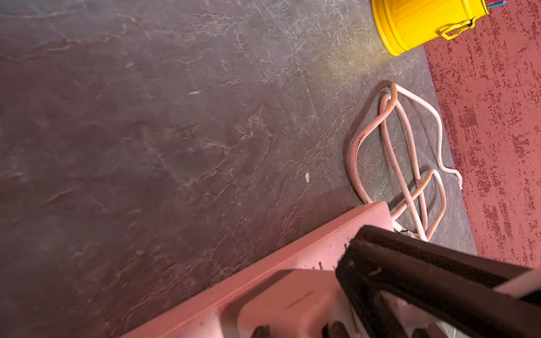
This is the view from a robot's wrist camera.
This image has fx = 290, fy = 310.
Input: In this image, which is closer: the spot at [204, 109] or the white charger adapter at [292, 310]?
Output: white charger adapter at [292, 310]
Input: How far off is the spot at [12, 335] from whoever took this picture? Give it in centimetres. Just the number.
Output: 10.0
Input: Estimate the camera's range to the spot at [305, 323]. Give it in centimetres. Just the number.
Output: 8.9
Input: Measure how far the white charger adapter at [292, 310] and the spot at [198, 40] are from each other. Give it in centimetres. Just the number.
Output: 14.5
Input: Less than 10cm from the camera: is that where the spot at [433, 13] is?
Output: nope
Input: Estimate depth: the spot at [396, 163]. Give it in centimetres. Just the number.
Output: 31.1
